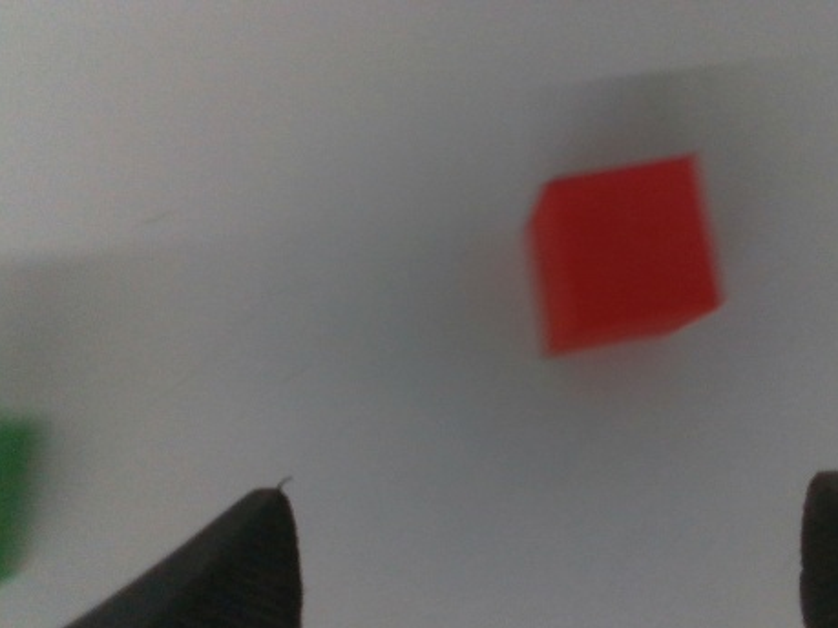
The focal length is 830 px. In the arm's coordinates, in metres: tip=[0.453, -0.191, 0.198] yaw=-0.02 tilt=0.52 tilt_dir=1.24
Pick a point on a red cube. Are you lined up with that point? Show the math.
Red cube: pixel (627, 272)
Spot straight below the gripper: (453, 481)
Offset right in the picture ≈ 0.051 m
Offset up in the picture ≈ 0.065 m
Picture right, in the arm's axes = (cos(yaw), sin(yaw)) = (cos(-0.02), sin(-0.02)) = (1.000, -0.020)
Picture up, in the arm's axes = (-sin(yaw), cos(yaw)) = (0.020, 1.000)
Move = offset right × picture right + offset up × picture up = 0.051 × (1.000, -0.020) + 0.065 × (0.020, 1.000) = (0.052, 0.064) m
New position = tip + move = (0.453, -0.191) + (0.052, 0.064) = (0.505, -0.127) m
Distance to move = √(0.052² + 0.064²) = 0.082 m
Lined up (within 0.02 m)? 0.082 ≥ 0.02, so no
